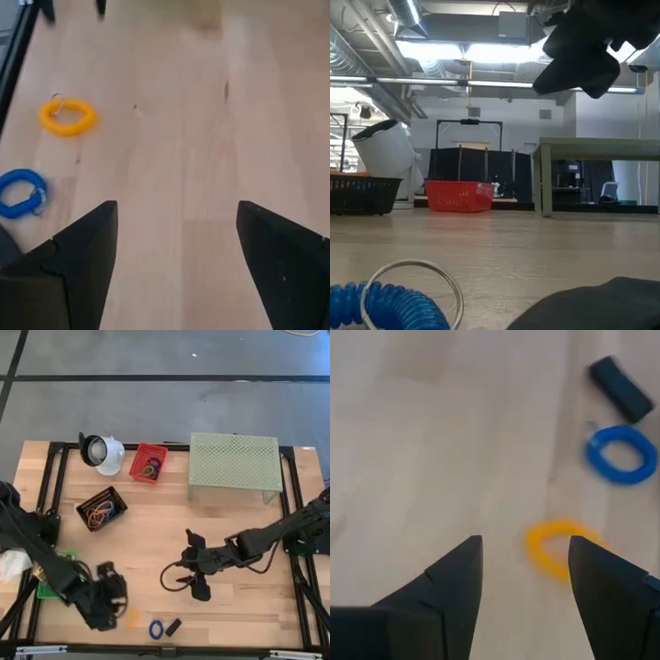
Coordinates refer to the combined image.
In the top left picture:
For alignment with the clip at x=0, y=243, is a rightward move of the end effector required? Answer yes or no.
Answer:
no
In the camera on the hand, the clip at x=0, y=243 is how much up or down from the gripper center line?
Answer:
down: 88 mm
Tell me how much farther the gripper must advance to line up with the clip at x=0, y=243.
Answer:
approx. 105 mm
